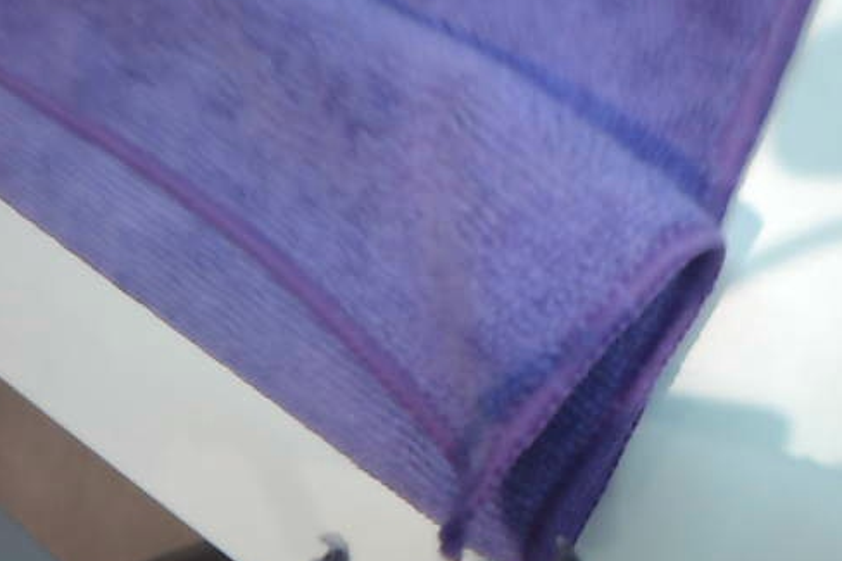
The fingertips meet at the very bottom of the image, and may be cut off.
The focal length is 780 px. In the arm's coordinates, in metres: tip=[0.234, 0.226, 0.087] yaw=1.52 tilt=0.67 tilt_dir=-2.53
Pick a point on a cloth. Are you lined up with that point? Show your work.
Cloth: pixel (399, 111)
Spot straight below the gripper: (600, 450)
Offset right in the picture ~ -0.038 m
Offset up in the picture ~ 0.060 m
Picture right, in the arm's axes = (cos(yaw), sin(yaw)) = (cos(1.52), sin(1.52)) = (0.051, 0.999)
Picture up, in the arm's axes = (-sin(yaw), cos(yaw)) = (-0.999, 0.051)
Move = offset right * picture right + offset up * picture up = -0.038 * (0.051, 0.999) + 0.060 * (-0.999, 0.051) = (-0.062, -0.035) m
Goal = tip + move = (0.234, 0.226) + (-0.062, -0.035) = (0.172, 0.191) m
Length of the move = sqrt((-0.062)**2 + (-0.035)**2) = 0.071 m
Lined up (within 0.02 m)? 0.071 >= 0.02, so no
